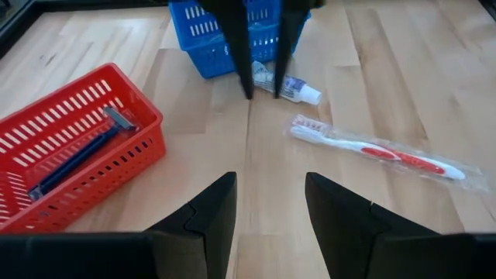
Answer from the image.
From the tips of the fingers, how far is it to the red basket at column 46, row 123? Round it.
26 centimetres

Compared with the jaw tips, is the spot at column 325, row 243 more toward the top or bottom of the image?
bottom

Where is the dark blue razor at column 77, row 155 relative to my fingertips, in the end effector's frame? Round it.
19 centimetres left / 5 centimetres down / 14 centimetres forward

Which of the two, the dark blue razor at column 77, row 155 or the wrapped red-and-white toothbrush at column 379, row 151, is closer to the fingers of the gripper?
the wrapped red-and-white toothbrush

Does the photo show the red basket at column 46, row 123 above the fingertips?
yes

